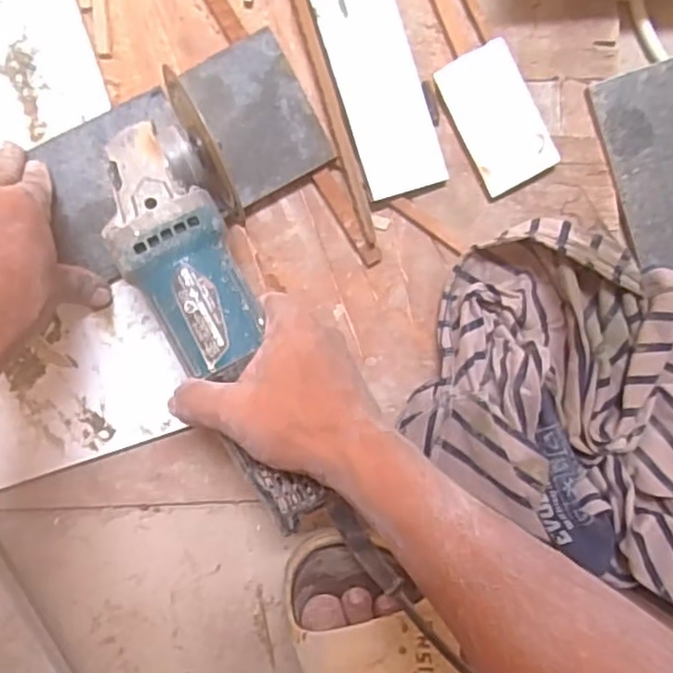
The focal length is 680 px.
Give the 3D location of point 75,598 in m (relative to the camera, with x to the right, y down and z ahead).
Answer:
(-0.180, 0.181, 0.470)

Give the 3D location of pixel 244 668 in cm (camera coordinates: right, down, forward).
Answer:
(-6.5, 23.6, 48.3)

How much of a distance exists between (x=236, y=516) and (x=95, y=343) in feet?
0.507

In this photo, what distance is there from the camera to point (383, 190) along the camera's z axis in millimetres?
457

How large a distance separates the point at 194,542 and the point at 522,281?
292 millimetres

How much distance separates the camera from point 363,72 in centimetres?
45.3

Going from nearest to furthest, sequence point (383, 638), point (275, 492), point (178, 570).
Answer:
point (275, 492)
point (383, 638)
point (178, 570)

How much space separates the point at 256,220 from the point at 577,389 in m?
0.242

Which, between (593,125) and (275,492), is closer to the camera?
(275,492)

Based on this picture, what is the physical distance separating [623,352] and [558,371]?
1.68 inches

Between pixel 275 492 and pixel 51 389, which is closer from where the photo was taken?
pixel 275 492

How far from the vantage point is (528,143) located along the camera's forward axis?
1.524 feet

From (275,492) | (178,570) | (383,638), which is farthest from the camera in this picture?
(178,570)

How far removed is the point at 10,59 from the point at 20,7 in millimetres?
35

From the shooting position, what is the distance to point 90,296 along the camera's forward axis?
427 mm

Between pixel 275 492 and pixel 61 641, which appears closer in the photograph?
pixel 275 492

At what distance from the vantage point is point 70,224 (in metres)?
0.437

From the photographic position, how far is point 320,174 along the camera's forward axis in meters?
0.460

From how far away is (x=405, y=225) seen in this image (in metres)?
0.471

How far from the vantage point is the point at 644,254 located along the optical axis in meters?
0.484

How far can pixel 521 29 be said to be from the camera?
475mm

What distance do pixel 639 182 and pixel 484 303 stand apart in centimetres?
14.3

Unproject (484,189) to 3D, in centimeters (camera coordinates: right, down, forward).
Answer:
(10.3, -10.2, 47.2)
